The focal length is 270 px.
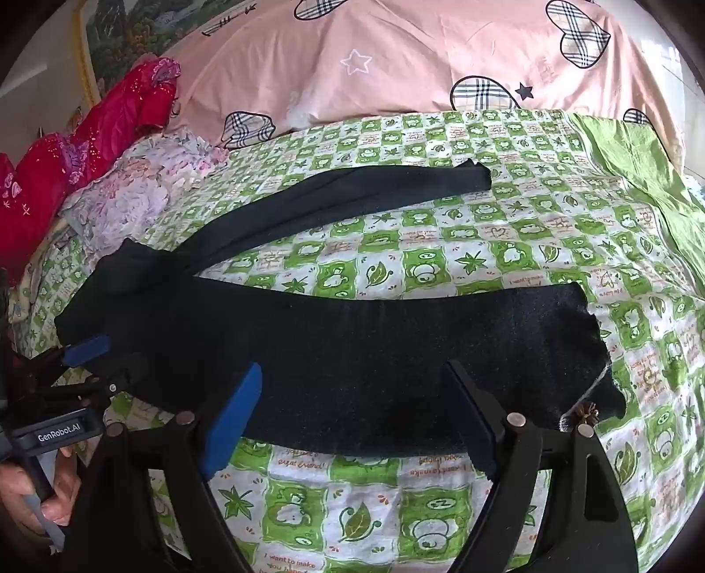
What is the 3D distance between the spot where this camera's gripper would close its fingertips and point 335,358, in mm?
55

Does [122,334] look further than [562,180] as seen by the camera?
No

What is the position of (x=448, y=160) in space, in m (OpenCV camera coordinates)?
(0.159, -0.209, 0.379)

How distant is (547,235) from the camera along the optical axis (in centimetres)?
21.4

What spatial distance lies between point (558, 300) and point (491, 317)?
0.05m

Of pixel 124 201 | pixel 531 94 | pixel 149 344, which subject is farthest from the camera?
pixel 124 201

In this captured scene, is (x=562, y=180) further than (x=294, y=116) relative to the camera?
No

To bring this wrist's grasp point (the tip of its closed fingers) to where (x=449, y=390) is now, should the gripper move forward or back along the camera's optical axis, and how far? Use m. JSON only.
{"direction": "back", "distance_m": 0.029}

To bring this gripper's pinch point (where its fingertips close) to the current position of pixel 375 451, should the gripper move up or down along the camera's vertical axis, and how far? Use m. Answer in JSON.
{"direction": "down", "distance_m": 0.054}

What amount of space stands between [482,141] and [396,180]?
0.23 metres

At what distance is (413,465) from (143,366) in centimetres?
19.0

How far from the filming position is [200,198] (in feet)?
1.55

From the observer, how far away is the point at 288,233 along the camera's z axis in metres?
0.32

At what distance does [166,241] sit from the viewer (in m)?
0.40

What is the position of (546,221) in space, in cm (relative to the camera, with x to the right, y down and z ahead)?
(21.2, -7.4, 23.0)

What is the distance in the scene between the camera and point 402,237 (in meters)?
0.27

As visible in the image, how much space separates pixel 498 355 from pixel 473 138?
1.366 feet

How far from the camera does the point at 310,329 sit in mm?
205

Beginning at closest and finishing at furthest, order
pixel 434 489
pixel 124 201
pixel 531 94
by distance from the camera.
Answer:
pixel 434 489
pixel 531 94
pixel 124 201

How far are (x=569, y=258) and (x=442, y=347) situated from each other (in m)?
0.15

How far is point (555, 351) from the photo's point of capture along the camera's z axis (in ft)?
0.43

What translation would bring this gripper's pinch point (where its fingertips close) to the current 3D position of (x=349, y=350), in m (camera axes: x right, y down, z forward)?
(-0.001, 0.005, 0.055)

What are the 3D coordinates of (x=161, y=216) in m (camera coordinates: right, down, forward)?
(-0.420, -0.164, 0.483)

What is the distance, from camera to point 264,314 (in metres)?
0.22

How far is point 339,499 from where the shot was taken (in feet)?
0.39

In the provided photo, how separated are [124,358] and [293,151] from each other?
0.48 meters

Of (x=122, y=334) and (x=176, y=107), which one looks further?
(x=176, y=107)
